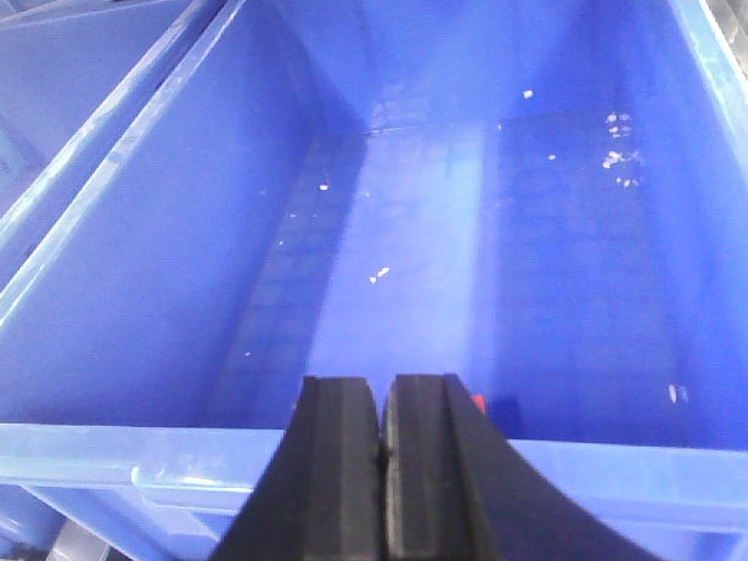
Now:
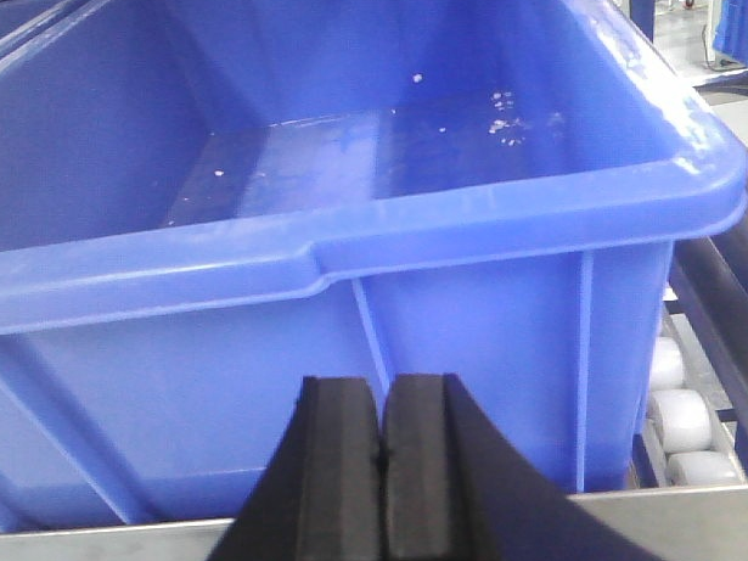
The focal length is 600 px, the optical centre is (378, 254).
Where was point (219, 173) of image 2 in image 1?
[324, 187]
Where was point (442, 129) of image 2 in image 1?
[551, 156]
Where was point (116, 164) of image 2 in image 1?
[234, 195]
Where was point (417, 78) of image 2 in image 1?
[528, 94]
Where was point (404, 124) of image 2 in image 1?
[512, 145]
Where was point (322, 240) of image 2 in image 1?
hidden
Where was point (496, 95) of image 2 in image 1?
[612, 117]
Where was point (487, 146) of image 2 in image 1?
[599, 185]
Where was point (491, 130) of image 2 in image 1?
[605, 164]
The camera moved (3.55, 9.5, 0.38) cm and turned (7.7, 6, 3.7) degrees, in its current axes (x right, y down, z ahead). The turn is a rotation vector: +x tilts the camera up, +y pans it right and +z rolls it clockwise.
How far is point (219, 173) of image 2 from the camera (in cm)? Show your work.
In image 1: (324, 187)
Lens distortion: small
Corrected for the turn = (324, 187) rotated by (-7.7, -6, -3.7) degrees = (259, 273)
Disparity in y = 273 - 173 = 100 px
Pixels from centre = 273 - 254 = 19 px
Depth = (focal length * move down - pixels from centre * move ahead) / disparity = (600 * 9.5 - 19 * 0.38) / 100 = (5700 - 7.22) / 100 = 5692.78 / 100 = 56.9 cm
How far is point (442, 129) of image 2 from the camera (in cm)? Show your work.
In image 1: (551, 156)
Lens distortion: small
Corrected for the turn = (551, 156) rotated by (-7.7, -6, -3.7) degrees = (479, 230)
Disparity in y = 230 - 129 = 101 px
Pixels from centre = 230 - 254 = -24 px
Depth = (focal length * move down - pixels from centre * move ahead) / disparity = (600 * 9.5 - (-24) * 0.38) / 101 = (5700 - (-9.12)) / 101 = 5709.12 / 101 = 56.5 cm
